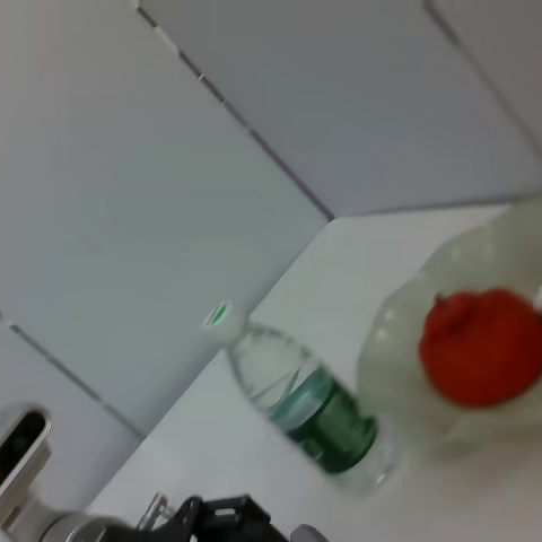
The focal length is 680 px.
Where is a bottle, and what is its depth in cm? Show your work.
Position in the image: (283, 378)
Edge pixels: (212, 312), (387, 476)
Span in the image = sqrt((387 - 212)^2 + (476 - 312)^2) = 240 px
Actual span: about 18.0 cm
Depth = focal length * actual span / span in the image = 680 * 18.0 / 240 = 51.0 cm
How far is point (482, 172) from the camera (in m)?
0.658
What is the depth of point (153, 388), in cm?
93.7
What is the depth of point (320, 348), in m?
0.734
